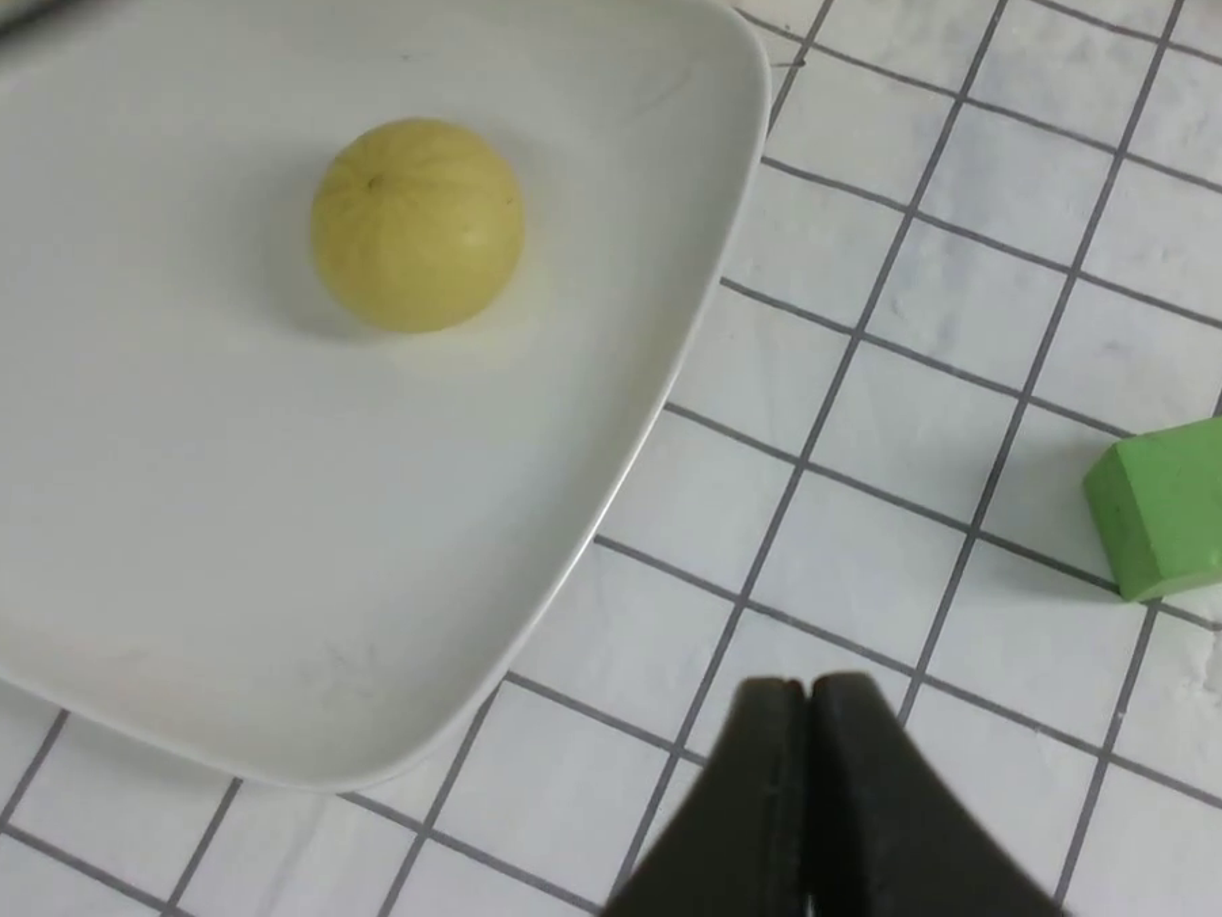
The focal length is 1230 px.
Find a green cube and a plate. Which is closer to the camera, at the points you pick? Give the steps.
Green cube: pixel (1194, 503), depth ≈ 28.4 cm
Plate: pixel (130, 510), depth ≈ 32.1 cm
Comparison: 28.4 < 32.1
Answer: green cube
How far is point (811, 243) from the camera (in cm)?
34.7
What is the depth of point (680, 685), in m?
0.309
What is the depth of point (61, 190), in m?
0.351
